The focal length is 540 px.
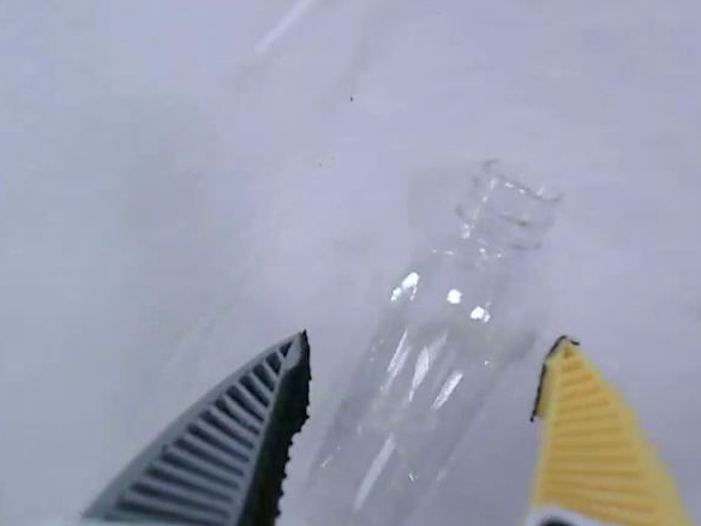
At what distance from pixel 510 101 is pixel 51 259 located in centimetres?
16.9

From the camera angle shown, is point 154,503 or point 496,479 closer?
point 154,503

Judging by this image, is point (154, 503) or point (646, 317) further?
point (646, 317)

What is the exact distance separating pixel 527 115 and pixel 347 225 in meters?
0.06

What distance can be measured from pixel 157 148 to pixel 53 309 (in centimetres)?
9.0

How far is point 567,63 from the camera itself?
12.4cm

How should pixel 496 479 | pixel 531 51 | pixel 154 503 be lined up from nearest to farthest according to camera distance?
pixel 154 503 → pixel 531 51 → pixel 496 479

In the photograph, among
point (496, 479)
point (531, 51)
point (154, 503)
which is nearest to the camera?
point (154, 503)

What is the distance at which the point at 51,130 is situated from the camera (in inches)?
6.94

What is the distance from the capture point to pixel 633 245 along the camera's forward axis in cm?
13.6

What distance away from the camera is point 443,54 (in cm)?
13.1

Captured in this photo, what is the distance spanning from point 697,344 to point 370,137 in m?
0.10

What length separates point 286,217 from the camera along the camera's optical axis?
163 millimetres

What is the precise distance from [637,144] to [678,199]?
1.7 cm

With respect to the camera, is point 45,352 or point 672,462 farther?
point 45,352

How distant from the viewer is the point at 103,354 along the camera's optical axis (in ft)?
0.70

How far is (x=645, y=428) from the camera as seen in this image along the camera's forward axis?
0.511ft

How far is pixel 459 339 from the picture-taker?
16.2 cm

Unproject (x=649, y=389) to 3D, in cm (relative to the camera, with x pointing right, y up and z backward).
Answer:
(8.3, -3.5, -15.0)

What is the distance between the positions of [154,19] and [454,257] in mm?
105

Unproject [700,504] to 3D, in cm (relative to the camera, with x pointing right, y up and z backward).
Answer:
(10.5, -7.2, -16.0)

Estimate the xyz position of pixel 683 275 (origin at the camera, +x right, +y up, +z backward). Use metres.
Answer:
(0.083, -0.003, -0.135)

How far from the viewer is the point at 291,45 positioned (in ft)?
0.46
